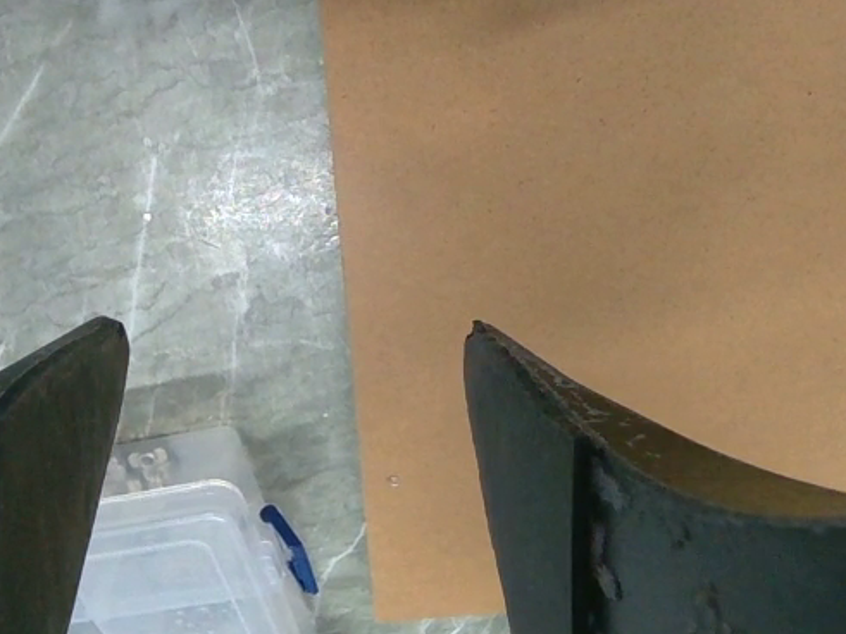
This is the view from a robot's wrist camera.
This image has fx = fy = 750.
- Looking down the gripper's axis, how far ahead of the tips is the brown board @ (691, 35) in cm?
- About 10 cm, forward only.
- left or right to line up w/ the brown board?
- Right, I think.
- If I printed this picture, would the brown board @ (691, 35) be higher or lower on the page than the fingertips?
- In the picture, the brown board @ (691, 35) appears higher than the fingertips.
